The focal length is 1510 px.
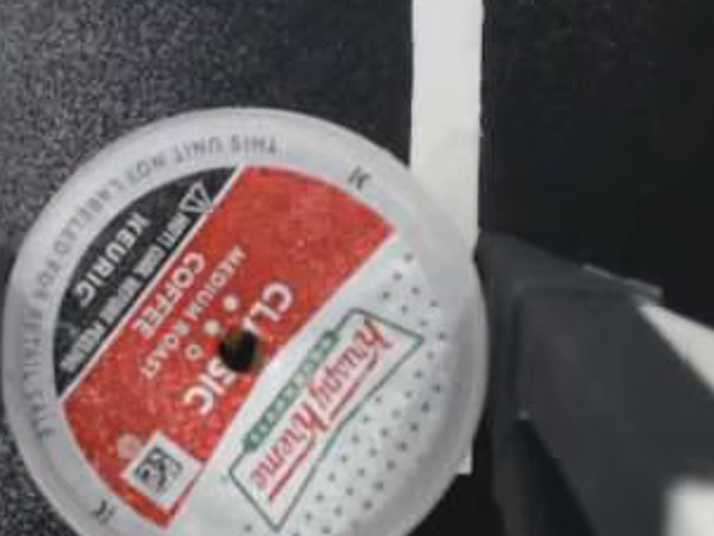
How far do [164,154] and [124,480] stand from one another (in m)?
0.026

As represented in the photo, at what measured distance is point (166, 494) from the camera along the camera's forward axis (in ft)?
0.392

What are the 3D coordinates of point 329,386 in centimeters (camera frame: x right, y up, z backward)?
(-0.2, -0.9, -12.0)

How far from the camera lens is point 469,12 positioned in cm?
19.6

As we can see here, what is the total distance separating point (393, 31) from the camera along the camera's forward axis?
0.642 ft

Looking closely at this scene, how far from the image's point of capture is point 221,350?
0.395 feet

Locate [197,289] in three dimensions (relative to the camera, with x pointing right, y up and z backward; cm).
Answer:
(-1.3, -0.2, -12.1)

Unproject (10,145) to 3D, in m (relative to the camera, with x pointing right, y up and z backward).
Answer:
(-0.044, 0.016, -0.191)

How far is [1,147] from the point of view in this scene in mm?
191

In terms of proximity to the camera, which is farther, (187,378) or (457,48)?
(457,48)

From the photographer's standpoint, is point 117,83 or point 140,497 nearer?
point 140,497

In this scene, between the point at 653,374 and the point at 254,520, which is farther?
the point at 254,520

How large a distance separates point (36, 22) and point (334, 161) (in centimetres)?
8.5

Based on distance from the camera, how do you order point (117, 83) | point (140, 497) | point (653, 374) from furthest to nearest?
point (117, 83)
point (140, 497)
point (653, 374)

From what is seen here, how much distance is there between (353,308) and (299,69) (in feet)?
0.260

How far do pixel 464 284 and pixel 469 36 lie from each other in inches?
3.22

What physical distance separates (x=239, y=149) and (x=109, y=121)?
7.5cm

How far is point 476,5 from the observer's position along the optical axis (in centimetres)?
19.7

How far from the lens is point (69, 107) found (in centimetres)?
19.2

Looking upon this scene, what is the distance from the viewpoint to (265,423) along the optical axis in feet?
0.394

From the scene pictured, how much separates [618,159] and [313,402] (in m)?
0.088

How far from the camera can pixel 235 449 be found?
4.72 inches

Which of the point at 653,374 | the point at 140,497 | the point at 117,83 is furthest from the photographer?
the point at 117,83
